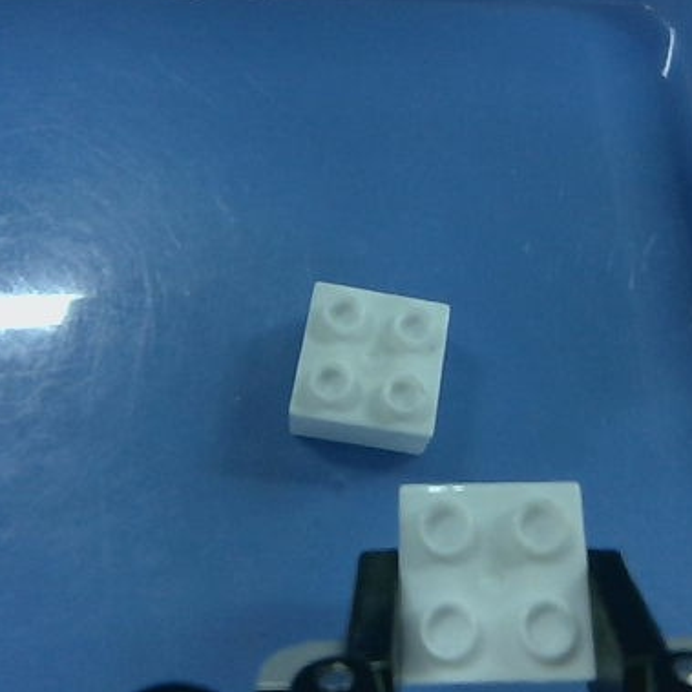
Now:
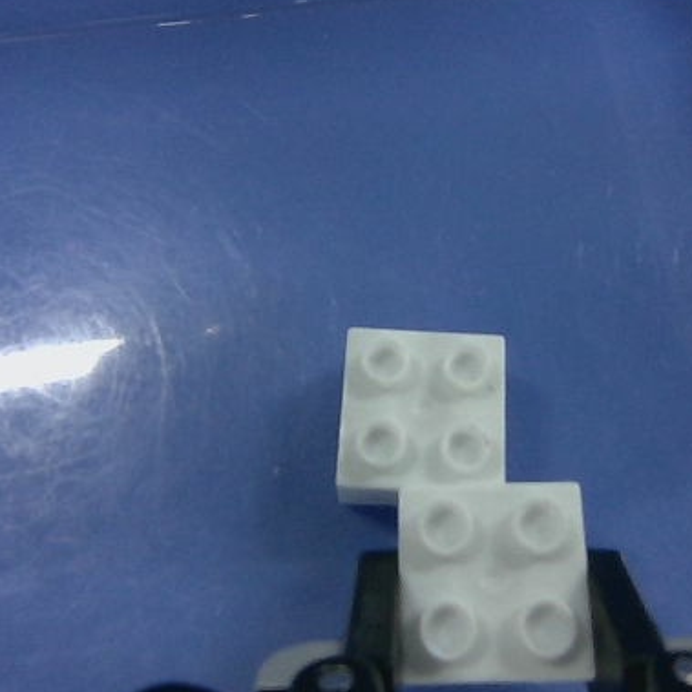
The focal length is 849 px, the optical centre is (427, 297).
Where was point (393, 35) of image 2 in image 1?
[388, 31]
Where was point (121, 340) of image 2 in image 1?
[112, 270]
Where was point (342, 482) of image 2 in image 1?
[294, 412]
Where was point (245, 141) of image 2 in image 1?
[244, 109]
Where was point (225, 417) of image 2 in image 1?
[198, 348]
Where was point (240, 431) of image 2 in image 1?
[209, 362]
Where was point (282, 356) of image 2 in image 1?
[254, 302]
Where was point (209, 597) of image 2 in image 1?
[165, 500]
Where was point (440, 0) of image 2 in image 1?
[434, 6]
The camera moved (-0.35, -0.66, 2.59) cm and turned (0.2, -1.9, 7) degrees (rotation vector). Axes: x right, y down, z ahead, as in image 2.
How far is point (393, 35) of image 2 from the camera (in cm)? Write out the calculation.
In image 1: (388, 31)
Lens distortion: small
Without the rotation = (388, 31) rotated by (-0.2, 1.9, -7) degrees = (384, 40)
Disparity in x = 384 − 393 = -9 px, too small to triangulate
Estimated depth ≈ 22.7 cm
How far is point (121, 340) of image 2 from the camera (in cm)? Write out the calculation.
In image 1: (112, 270)
Lens distortion: small
Without the rotation = (112, 270) rotated by (-0.2, 1.9, -7) degrees = (143, 310)
Disparity in y = 310 − 340 = -30 px
Pixels from centre = 310 − 297 = 13 px
Depth = (focal length × move down − pixels from centre × move ahead) / disparity = (849 × (-0.66) − 13 × 2.59) / (-30) = (-560.34 − 33.67) / (-30) = -594.01 / (-30) = 19.8 cm
